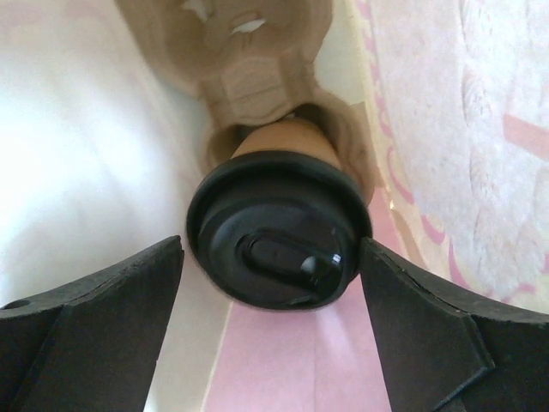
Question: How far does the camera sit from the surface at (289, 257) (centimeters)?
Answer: Around 14.0cm.

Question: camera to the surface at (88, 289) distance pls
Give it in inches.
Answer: Around 3.4in.

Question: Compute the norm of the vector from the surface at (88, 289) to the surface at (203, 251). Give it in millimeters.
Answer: Around 57mm.

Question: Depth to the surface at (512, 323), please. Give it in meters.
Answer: Around 0.051m.

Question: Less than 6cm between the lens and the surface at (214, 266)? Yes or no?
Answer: No.

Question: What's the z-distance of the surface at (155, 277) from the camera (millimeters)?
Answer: Around 119mm.

